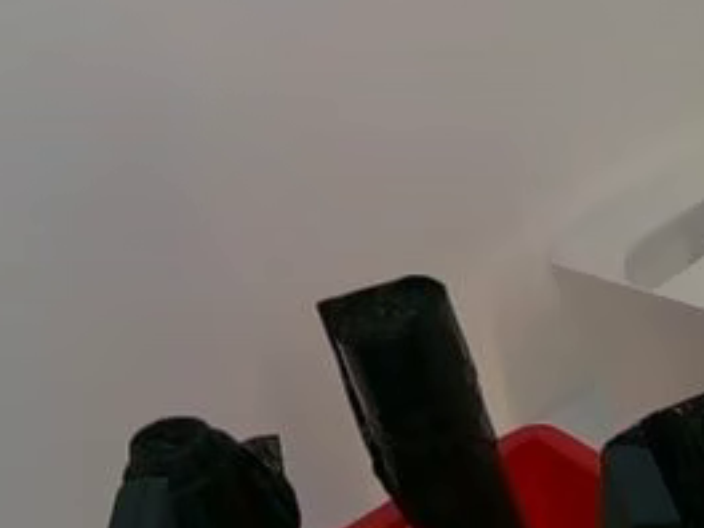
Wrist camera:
Query: I'd like to know the distance between the surface at x=126, y=300 and the surface at x=681, y=84.
(A) 0.72 meters
(B) 0.16 meters
(C) 0.33 meters
Result: (C) 0.33 meters
Query: i need the depth for the surface at x=308, y=30
(A) 1.12 meters
(B) 0.48 meters
(C) 0.73 meters
Result: (B) 0.48 meters
Query: Estimate the distance from the camera to the surface at x=76, y=132.
(A) 0.44 meters
(B) 0.22 meters
(C) 1.68 meters
(D) 0.86 meters
Result: (A) 0.44 meters
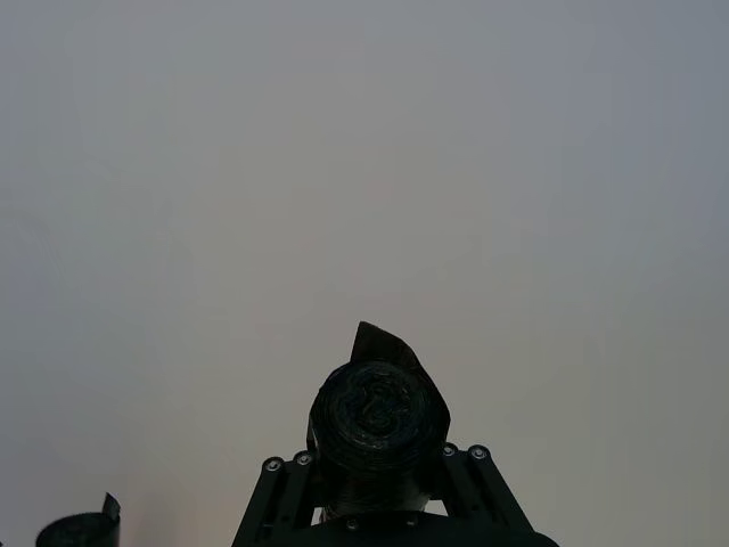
Query: I'd like to know the distance between the surface at x=209, y=372 and the surface at x=76, y=198.
(A) 0.12 meters
(B) 0.19 meters
(C) 0.31 meters
(D) 0.49 meters
Result: (B) 0.19 meters
Query: i need the depth for the surface at x=361, y=64
(A) 0.36 meters
(B) 0.59 meters
Result: (A) 0.36 meters
Query: Estimate the distance from the camera to the surface at x=369, y=480.
(A) 0.12 meters
(B) 0.06 meters
Result: (A) 0.12 meters
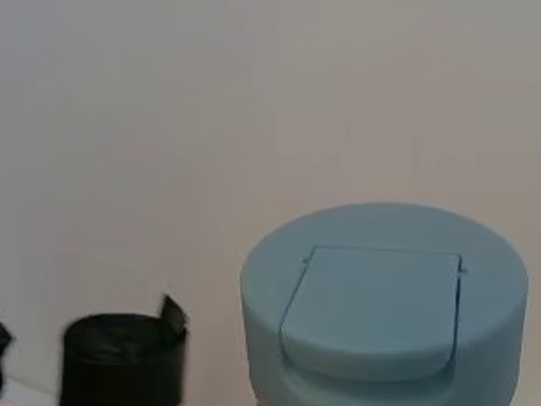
Query: I'd like to know the distance between the surface at x=451, y=89 and the surface at x=531, y=255.
(A) 0.09 meters
(B) 0.17 meters
Result: (A) 0.09 meters
Query: i need the depth for the surface at x=369, y=387
(A) 0.02 meters
(B) 0.10 meters
(C) 0.03 meters
(D) 0.05 meters
Result: (B) 0.10 meters
Query: Estimate the distance from the camera to the surface at x=100, y=109.
(A) 0.87 meters
(B) 0.19 meters
(C) 1.84 meters
(D) 0.41 meters
Result: (D) 0.41 meters
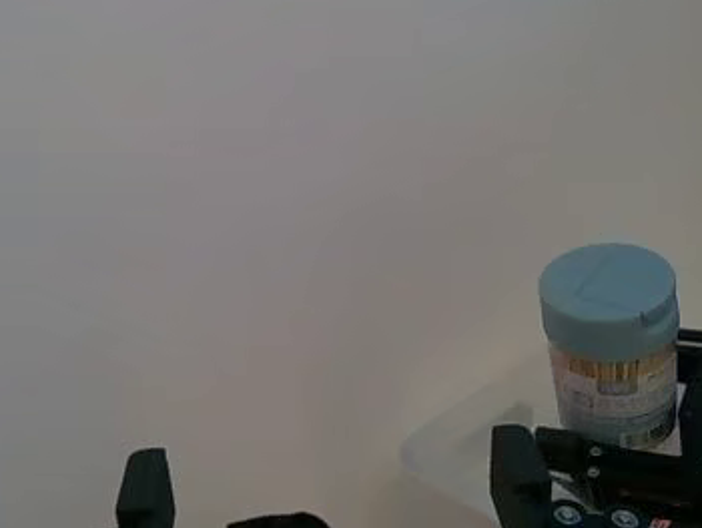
Query: I'd like to know the distance between the surface at x=21, y=105 and the surface at x=201, y=516.
(A) 0.54 meters
(B) 0.13 meters
(C) 0.27 meters
Result: (C) 0.27 meters
Query: i need the depth for the surface at x=143, y=71
(A) 0.17 meters
(B) 0.42 meters
(C) 0.26 meters
Result: (B) 0.42 meters
Query: Estimate the distance from the camera to the surface at x=370, y=251.
(A) 0.29 meters
(B) 0.53 meters
Result: (B) 0.53 meters
